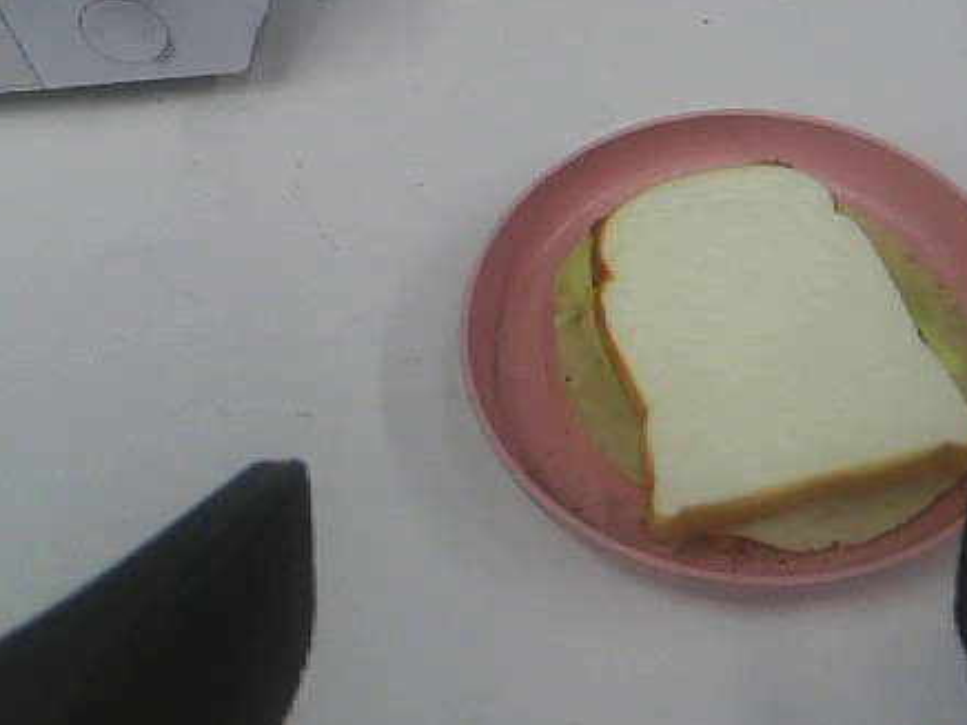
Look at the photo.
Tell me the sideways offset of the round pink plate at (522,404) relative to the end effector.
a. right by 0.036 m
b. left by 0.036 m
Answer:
b. left by 0.036 m
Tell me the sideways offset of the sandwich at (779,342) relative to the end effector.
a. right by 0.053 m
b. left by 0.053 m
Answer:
a. right by 0.053 m
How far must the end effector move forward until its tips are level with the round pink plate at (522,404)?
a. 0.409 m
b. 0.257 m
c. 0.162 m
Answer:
b. 0.257 m
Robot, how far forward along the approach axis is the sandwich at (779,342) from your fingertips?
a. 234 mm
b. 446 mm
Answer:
a. 234 mm
